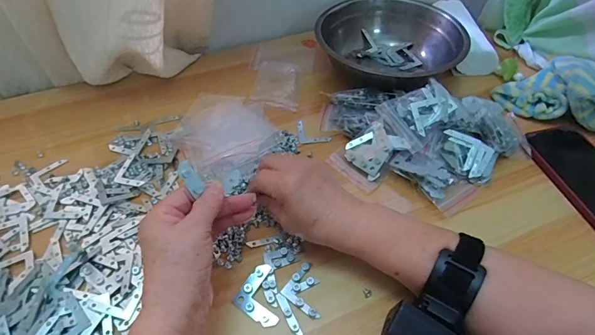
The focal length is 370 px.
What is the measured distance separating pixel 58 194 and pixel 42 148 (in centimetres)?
9.9

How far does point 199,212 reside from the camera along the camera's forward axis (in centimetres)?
28.4

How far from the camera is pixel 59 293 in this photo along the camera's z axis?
0.336 metres

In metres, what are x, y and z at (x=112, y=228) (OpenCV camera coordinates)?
(-0.196, 0.064, 0.388)

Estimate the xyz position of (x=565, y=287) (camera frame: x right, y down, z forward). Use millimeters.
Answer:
(200, 90, 275)

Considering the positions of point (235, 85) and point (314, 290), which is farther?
point (235, 85)

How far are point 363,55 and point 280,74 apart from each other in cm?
14.9

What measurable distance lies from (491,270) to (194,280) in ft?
0.745

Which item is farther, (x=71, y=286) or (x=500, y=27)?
(x=500, y=27)

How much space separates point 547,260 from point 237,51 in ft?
1.725

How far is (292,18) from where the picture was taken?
63.8cm

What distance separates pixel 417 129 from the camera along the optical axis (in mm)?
427

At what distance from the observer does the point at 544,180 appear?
1.424ft

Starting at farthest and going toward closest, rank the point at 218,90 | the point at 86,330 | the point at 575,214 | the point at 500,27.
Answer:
the point at 500,27 > the point at 218,90 > the point at 575,214 > the point at 86,330

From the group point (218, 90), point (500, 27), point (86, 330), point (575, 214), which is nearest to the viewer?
point (86, 330)

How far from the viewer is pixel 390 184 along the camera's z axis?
44.7 cm

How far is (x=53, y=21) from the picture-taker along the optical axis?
47.1 centimetres

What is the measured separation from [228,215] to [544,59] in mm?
529

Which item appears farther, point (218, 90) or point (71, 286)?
point (218, 90)

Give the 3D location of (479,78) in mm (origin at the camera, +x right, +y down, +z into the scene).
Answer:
(281, -138, 568)

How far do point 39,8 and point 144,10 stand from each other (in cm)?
14.3

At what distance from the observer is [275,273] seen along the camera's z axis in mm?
354

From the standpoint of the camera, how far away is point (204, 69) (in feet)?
1.905
